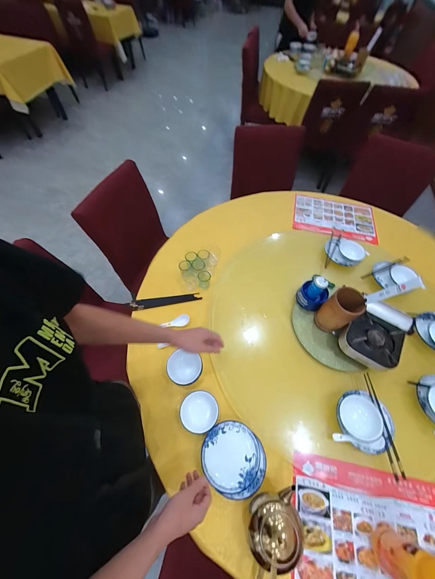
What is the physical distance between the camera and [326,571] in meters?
0.546

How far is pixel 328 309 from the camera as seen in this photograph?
0.779 meters

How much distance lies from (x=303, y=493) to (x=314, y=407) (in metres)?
0.221

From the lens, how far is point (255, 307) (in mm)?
881

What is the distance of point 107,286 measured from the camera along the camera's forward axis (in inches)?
80.80

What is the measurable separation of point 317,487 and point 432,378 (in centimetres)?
50.8

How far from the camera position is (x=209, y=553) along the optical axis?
55.8 centimetres

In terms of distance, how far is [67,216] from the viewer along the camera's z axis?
231.6 cm

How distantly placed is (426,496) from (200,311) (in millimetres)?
852

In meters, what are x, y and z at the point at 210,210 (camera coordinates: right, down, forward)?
(-0.041, -0.437, 1.240)

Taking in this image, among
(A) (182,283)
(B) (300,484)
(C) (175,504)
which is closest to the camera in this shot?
(C) (175,504)

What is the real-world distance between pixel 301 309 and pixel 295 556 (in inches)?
25.86

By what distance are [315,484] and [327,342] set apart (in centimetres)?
42.2

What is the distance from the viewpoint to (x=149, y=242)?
1.195 m

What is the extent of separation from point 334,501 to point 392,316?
583mm

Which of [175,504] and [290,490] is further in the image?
[290,490]

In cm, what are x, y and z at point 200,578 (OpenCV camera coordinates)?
(-5.6, 95.5, 74.3)

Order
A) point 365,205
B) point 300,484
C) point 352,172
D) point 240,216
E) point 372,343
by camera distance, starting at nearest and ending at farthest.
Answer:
point 300,484
point 372,343
point 240,216
point 365,205
point 352,172

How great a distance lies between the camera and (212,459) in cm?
61.3

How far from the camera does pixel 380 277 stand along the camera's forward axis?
0.968m

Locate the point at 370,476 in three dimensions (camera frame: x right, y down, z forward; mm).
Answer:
(431, 529, 635)

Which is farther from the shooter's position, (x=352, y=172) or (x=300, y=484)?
(x=352, y=172)

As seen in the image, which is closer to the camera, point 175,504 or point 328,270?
point 175,504
